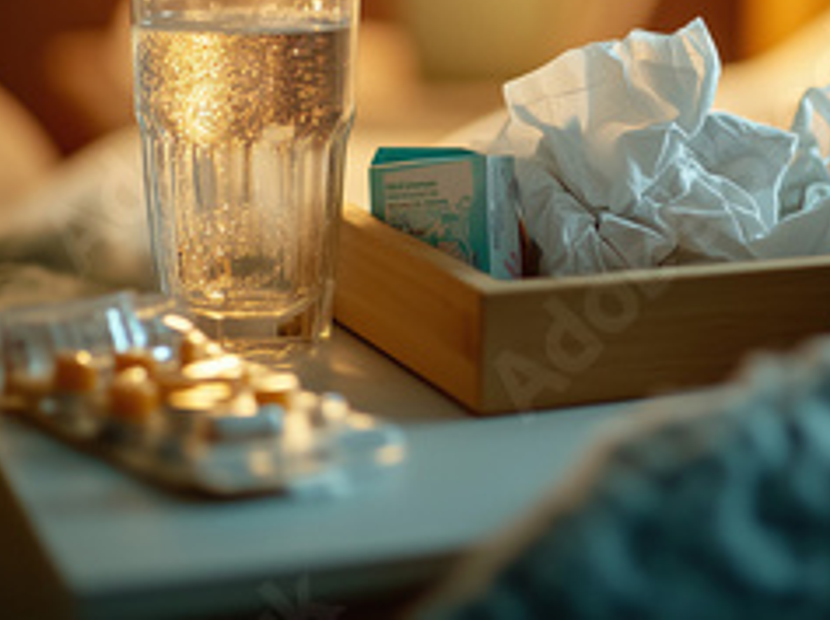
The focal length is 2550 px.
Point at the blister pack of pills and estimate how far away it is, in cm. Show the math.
Position in the image: (183, 404)
Endpoints: (5, 345), (386, 471)
Apparent size = sqrt((386 - 5)**2 + (471 - 345)**2) = 401 px
Actual size ~ 11.4 cm
Distance from the camera = focal length * actual size / apparent size = 2550 * 11.4 / 401 = 72.5 cm
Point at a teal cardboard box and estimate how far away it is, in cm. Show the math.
Position in the image: (450, 204)
Endpoints: (369, 162), (520, 243)
Apparent size = sqrt((520 - 369)**2 + (243 - 162)**2) = 171 px
Actual size ~ 5.5 cm
Distance from the camera = focal length * actual size / apparent size = 2550 * 5.5 / 171 = 82.0 cm
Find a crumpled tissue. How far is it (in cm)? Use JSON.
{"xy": [670, 162], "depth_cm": 84.9}
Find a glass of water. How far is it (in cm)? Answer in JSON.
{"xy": [246, 131], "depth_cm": 83.5}
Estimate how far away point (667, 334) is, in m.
0.792
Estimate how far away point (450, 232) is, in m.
0.826
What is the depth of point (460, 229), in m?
0.823
